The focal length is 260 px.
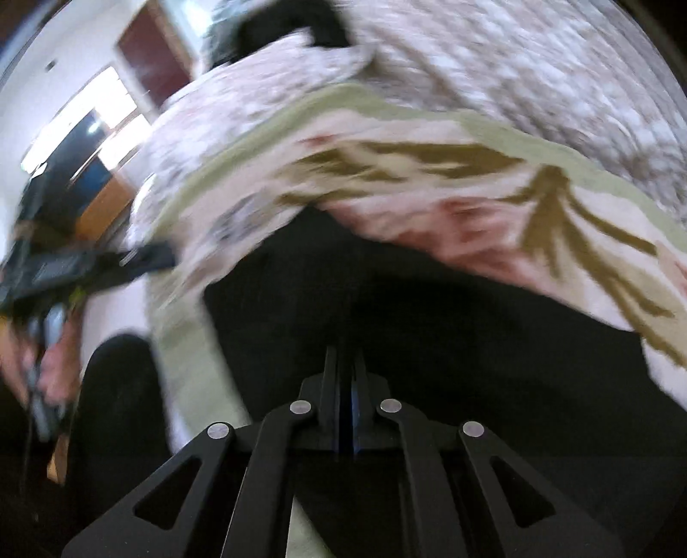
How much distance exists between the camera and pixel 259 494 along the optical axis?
0.044 metres

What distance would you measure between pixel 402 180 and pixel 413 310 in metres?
0.158

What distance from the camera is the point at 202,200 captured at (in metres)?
0.311

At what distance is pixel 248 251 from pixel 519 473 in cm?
25.7

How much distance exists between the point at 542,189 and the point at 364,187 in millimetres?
186

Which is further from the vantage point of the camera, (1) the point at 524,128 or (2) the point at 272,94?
(2) the point at 272,94

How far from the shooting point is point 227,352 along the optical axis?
0.196 meters

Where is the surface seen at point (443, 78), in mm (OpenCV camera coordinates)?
(155, -319, 286)

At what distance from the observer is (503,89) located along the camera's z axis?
0.767 ft

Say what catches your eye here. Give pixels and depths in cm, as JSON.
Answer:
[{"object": "pants", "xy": [429, 308], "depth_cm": 15.9}]

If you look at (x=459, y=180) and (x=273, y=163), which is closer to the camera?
(x=459, y=180)

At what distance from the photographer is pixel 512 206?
0.629 feet

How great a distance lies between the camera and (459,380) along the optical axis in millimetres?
132

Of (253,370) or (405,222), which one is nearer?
(253,370)

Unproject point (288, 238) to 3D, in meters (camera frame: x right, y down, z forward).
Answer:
(-0.048, -0.043, 0.232)

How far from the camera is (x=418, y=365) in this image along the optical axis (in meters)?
0.143

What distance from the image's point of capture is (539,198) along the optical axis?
18.7 cm

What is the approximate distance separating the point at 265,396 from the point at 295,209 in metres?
0.177
